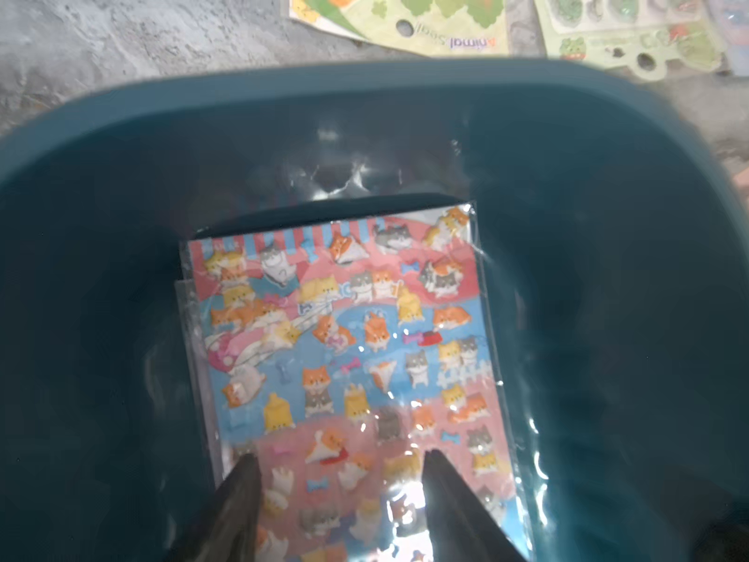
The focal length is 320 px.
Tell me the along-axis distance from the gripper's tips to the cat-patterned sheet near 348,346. 29 mm
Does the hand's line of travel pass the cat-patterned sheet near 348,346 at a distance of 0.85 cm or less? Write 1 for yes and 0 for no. 0
